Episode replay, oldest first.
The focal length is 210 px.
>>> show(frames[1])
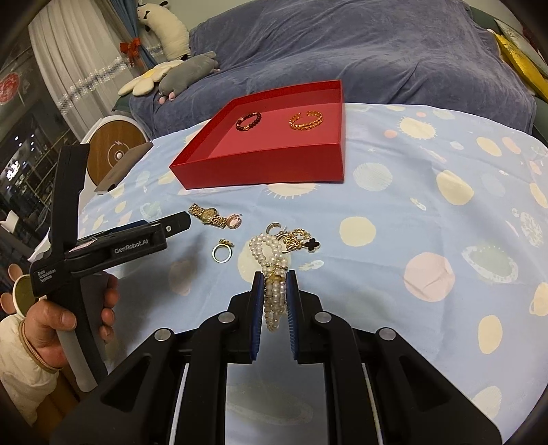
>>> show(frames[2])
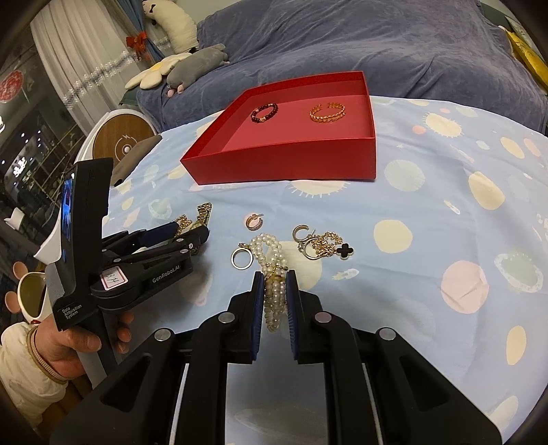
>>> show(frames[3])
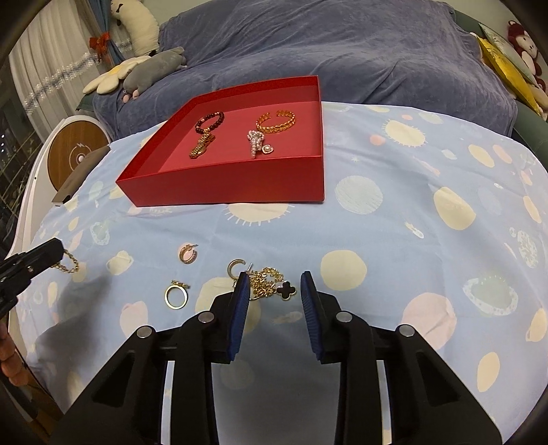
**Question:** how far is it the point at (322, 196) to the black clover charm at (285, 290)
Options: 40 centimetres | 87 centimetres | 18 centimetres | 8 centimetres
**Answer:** 8 centimetres

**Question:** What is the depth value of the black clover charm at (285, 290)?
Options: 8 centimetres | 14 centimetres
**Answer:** 14 centimetres

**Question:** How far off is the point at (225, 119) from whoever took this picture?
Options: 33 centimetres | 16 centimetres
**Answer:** 33 centimetres

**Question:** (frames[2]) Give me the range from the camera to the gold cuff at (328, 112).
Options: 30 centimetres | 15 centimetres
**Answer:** 30 centimetres

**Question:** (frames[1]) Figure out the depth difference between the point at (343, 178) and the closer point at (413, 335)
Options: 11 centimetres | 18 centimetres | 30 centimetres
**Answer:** 11 centimetres

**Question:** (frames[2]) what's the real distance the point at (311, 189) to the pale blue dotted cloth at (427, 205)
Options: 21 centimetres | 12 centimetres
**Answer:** 12 centimetres

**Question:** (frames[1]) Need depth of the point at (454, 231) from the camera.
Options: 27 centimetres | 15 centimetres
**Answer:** 15 centimetres

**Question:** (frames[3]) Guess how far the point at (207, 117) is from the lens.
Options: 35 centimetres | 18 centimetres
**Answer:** 35 centimetres

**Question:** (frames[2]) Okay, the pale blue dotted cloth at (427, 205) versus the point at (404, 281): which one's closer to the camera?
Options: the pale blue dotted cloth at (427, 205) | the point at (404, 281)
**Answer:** the point at (404, 281)

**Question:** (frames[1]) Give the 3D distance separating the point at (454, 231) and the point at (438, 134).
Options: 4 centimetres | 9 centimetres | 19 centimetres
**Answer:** 19 centimetres

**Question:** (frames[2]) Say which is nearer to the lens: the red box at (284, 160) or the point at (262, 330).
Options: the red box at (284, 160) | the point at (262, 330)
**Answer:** the point at (262, 330)

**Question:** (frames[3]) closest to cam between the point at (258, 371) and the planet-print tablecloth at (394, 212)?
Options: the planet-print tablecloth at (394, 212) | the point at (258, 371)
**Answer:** the point at (258, 371)

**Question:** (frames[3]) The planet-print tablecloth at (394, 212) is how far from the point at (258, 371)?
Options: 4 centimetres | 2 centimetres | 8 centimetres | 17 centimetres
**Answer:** 17 centimetres

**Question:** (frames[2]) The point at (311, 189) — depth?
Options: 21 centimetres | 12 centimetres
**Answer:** 21 centimetres

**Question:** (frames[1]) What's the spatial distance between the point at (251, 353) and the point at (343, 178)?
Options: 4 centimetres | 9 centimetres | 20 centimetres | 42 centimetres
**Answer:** 20 centimetres

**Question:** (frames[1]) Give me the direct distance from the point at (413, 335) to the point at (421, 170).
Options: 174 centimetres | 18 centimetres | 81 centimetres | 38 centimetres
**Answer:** 18 centimetres

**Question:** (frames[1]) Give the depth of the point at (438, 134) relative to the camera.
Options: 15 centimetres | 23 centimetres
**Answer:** 23 centimetres

